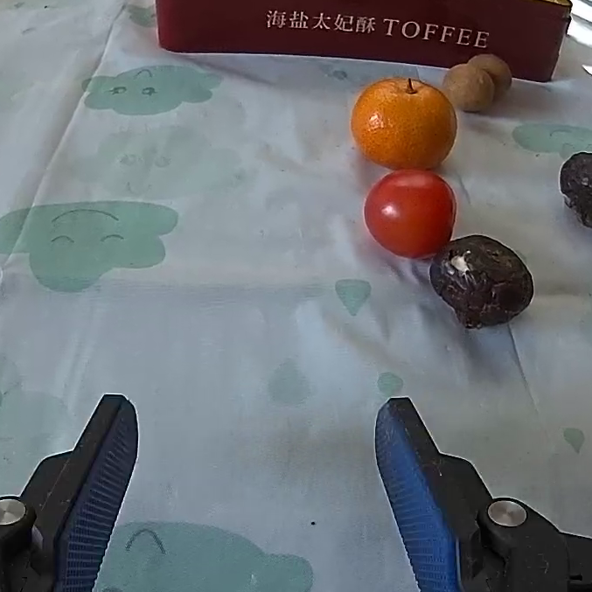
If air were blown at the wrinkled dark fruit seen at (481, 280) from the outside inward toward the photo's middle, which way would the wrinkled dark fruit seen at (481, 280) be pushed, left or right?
Left.
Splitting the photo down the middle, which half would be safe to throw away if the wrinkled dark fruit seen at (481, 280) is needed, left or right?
Left.
